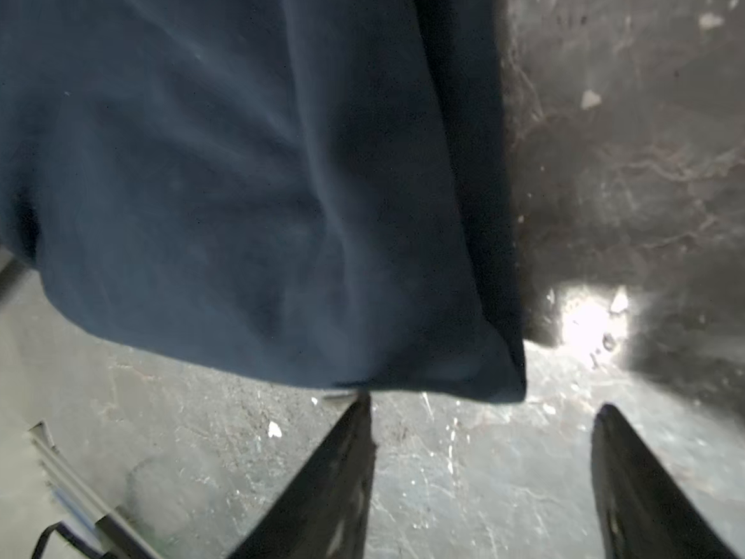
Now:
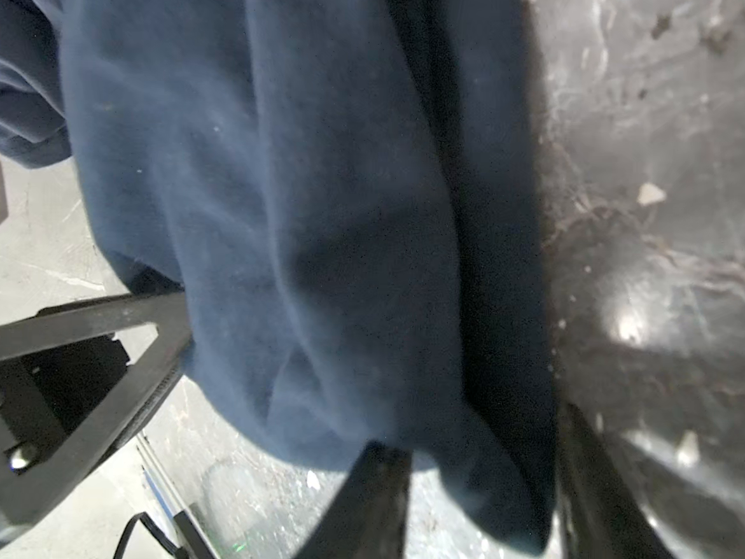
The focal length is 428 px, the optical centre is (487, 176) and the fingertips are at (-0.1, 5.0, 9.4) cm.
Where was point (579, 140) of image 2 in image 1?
[534, 61]
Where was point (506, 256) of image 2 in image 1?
[484, 157]
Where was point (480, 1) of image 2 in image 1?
out of view
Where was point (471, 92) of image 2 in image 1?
[451, 18]
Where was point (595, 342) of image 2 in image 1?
[548, 229]
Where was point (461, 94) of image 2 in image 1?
[442, 21]
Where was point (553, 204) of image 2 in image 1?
[514, 117]
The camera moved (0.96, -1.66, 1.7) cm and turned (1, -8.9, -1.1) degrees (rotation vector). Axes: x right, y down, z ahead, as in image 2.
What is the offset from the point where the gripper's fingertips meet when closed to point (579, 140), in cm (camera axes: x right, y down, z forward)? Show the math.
Same point in image 1: (534, 61)
Lens distortion: small, but non-square pixels can throw off triangulation
Depth ≈ 8.0 cm
Right of the camera = (x − centre x) × depth / focal length = (579 − 487) × 8.0 / 428 = 1.7 cm
Down from the camera = (y − centre y) × depth / focal length = (140 − 176) × 8.0 / 428 = -0.7 cm
Offset = (right, down, depth) − fingertips = (1.7, -0.7, 8.0) − (-0.1, 5.0, 9.4) = (1.8, -5.7, -1.4) cm
Would closing now pinch that exact spot? no
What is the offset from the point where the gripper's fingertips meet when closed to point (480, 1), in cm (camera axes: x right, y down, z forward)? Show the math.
Same point in image 1: out of view, so can't triangulate
Depth ≈ 8.0 cm
Right of the camera ≈ -0.1 cm
Down from the camera ≈ -3.1 cm
Offset = (right, down, depth) − fingertips = (-0.1, -3.1, 8.0) − (-0.1, 5.0, 9.4) = (0.0, -8.1, -1.4) cm
Would closing now pinch that exact spot? no
